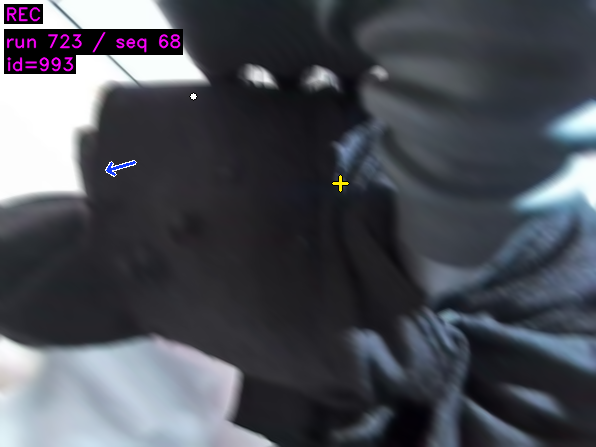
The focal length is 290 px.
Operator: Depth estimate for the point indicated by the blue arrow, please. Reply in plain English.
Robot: Estimated at 0.081 m.
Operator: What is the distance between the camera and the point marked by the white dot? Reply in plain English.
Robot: Around 0.081 m.
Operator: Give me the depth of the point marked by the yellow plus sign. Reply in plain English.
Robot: Its depth is about 0.079 m.
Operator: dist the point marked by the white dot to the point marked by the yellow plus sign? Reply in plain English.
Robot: Approximately 0.047 m.
